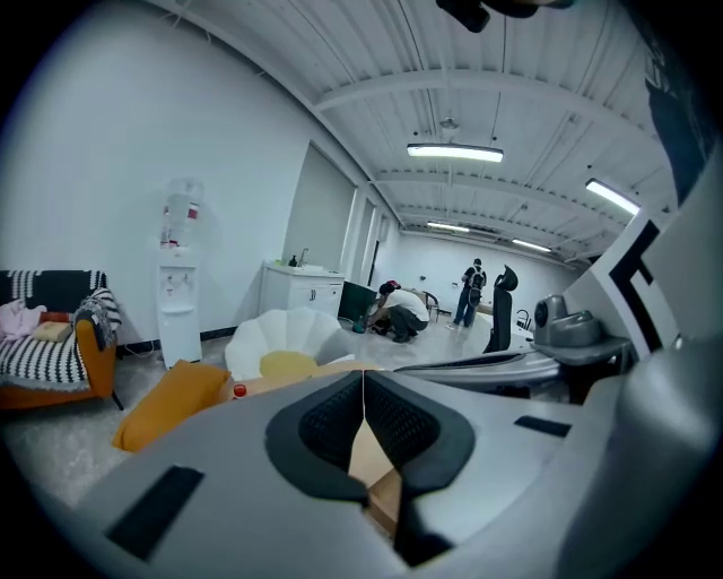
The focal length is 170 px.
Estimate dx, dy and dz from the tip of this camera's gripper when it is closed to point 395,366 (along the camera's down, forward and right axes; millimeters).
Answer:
(742, 1562, 352)

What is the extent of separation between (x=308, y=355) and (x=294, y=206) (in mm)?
1727

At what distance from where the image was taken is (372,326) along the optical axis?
103.07 inches

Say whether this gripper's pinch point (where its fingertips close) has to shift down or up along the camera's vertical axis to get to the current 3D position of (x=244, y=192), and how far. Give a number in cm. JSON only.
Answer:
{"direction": "up", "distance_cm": 94.6}

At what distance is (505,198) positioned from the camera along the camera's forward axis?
2486 millimetres

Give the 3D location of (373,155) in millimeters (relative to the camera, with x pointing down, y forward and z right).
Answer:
(-2258, 2439, 205)

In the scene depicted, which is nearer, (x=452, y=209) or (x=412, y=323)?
(x=412, y=323)

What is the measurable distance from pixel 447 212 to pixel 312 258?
3496mm

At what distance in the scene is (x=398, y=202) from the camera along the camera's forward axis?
418.5cm

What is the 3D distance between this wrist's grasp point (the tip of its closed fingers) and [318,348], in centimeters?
123.5

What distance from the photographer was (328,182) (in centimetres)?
230.8

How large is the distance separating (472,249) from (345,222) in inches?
144.12

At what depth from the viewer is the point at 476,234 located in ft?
13.48

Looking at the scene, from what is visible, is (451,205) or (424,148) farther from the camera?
(451,205)

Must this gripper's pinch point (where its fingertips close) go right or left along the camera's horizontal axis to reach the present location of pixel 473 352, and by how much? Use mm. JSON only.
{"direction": "right", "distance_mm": 1753}

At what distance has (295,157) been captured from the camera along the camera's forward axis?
63.23 inches

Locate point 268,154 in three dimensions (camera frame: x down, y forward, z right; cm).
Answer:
(-135.7, 132.3, -92.5)

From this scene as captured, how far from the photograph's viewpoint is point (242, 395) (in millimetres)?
296

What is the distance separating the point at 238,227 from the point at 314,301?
106.1cm

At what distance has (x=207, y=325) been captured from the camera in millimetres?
1237

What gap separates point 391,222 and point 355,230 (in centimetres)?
183.9

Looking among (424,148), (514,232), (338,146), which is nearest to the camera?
(424,148)

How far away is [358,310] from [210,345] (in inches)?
76.66

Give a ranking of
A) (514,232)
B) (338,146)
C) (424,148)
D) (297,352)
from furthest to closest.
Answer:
(514,232) → (338,146) → (424,148) → (297,352)

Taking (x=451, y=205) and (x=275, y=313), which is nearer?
(x=275, y=313)

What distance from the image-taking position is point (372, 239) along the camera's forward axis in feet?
13.19

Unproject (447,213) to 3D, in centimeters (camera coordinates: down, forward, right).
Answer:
(-192.8, 381.6, 216.7)
